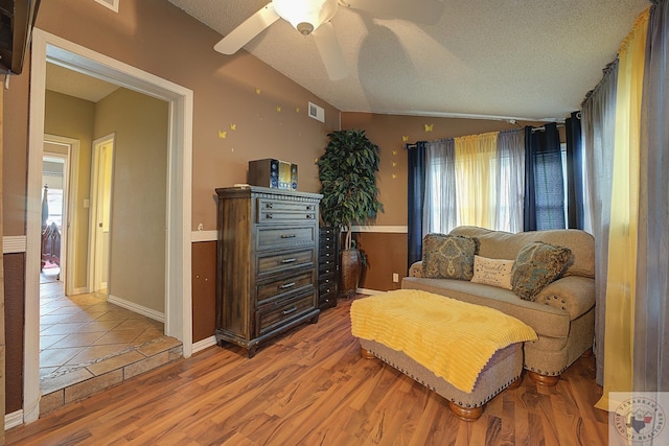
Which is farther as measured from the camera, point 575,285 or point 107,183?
point 107,183

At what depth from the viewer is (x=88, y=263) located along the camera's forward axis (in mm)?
3803

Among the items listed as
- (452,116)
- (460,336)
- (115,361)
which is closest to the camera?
(460,336)

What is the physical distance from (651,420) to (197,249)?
2910 mm

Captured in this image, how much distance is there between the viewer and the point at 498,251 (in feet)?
9.45

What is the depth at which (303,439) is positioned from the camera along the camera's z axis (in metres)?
1.45

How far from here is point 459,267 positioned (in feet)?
9.45

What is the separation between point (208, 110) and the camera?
8.10 feet

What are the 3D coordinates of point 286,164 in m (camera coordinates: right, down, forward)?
(-0.46, -0.57, 2.75)

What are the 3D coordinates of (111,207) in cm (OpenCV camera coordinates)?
(-278, -20, 353)

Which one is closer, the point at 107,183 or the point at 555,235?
the point at 555,235

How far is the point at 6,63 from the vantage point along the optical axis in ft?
3.97

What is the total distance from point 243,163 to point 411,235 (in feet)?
7.59

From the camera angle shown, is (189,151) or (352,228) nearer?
(189,151)

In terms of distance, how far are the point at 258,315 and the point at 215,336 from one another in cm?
52

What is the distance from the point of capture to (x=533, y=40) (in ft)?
6.03

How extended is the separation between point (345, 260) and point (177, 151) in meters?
2.32

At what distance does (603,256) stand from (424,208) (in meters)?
1.99

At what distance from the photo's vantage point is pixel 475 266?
2857 mm

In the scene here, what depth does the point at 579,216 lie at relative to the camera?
278 cm

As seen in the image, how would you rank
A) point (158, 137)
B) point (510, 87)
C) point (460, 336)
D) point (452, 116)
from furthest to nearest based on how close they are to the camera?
point (452, 116) → point (158, 137) → point (510, 87) → point (460, 336)

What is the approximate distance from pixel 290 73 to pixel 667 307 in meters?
3.43

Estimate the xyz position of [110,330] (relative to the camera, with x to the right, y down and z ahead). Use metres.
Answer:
(-2.02, 0.97, 2.55)
